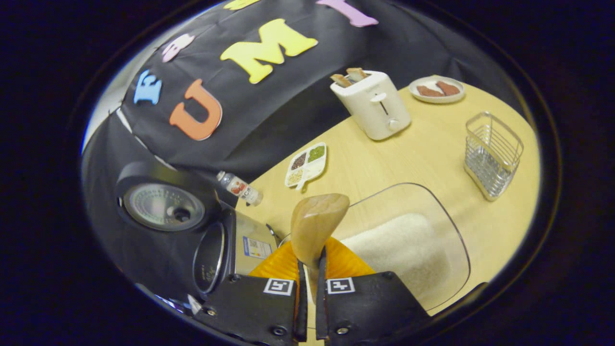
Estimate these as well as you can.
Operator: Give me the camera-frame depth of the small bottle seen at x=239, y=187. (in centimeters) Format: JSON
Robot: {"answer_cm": 49.9}
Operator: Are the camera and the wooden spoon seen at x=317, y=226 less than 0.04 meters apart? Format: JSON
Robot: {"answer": false}
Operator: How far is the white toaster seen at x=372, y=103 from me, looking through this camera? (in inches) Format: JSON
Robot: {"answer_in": 10.3}
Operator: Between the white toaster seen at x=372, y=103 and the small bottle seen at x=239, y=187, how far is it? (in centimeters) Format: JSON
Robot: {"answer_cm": 48.6}
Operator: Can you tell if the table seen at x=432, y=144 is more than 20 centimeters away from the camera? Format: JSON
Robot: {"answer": true}
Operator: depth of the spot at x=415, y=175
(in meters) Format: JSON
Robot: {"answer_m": 0.239}
